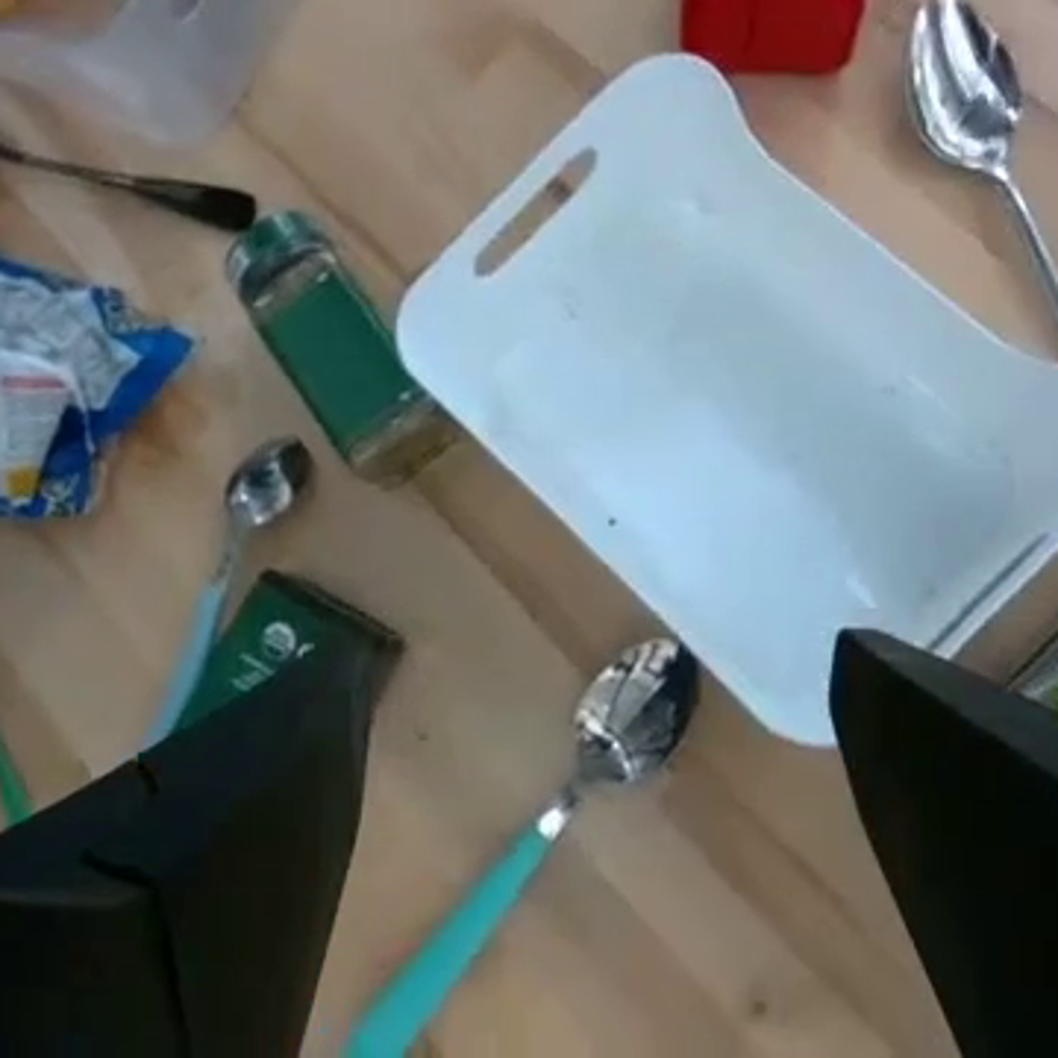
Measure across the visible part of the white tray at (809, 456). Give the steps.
True span ~ 14.4 cm
Edge pixels: (597, 552), (893, 257)
Span in the image = sqrt((893 - 597)**2 + (552 - 257)**2) = 418 px
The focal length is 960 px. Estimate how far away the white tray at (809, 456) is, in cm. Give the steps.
Depth = focal length * true span / span in the image = 960 * 14.4 / 418 = 33.1 cm
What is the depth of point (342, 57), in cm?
42.5
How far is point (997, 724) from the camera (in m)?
0.084
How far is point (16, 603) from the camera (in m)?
0.411
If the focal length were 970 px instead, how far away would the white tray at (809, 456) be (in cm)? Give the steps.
Depth = focal length * true span / span in the image = 970 * 14.4 / 418 = 33.4 cm
